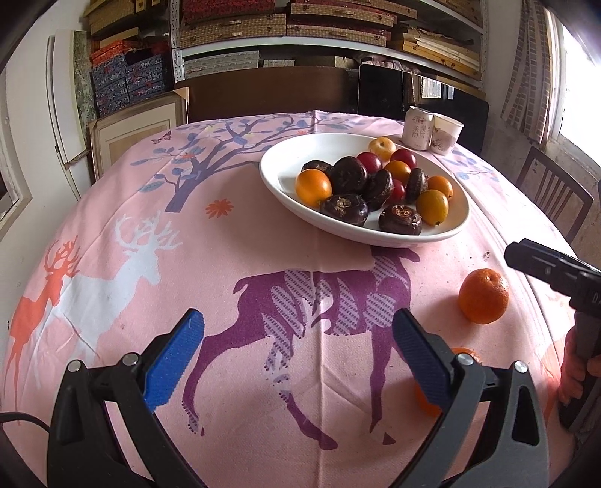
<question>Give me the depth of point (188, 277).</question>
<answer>7.0 in</answer>
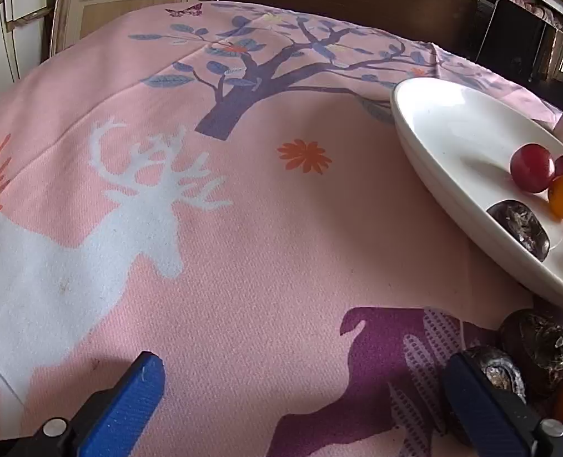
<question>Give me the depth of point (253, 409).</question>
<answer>4.2 in</answer>
